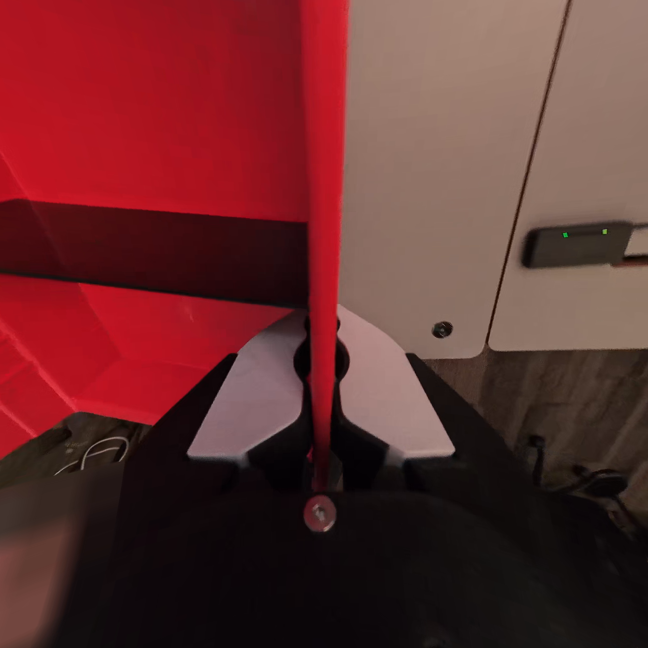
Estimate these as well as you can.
1. Who is nearer to the camera, the surface at (x=101, y=314) or the surface at (x=518, y=348)?
The surface at (x=101, y=314)
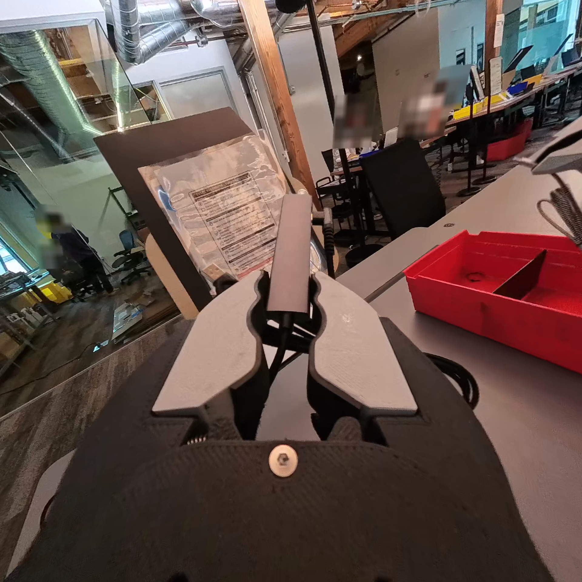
2. Who is nearer to the camera, the surface at (x=186, y=42) or the surface at (x=389, y=188)?
The surface at (x=389, y=188)
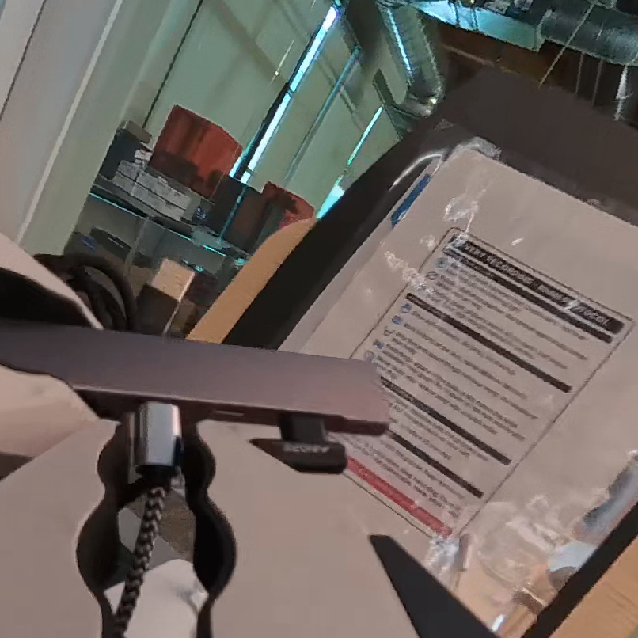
3. Who is nearer to the camera, the surface at (x=419, y=318) or the surface at (x=168, y=149)?
The surface at (x=419, y=318)
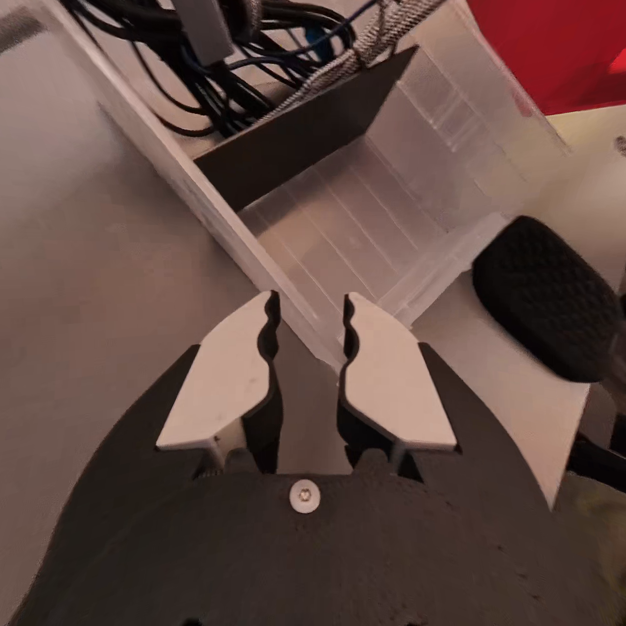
4. Who is nearer to the camera, the surface at (x=81, y=478) or the surface at (x=21, y=573)?
The surface at (x=81, y=478)
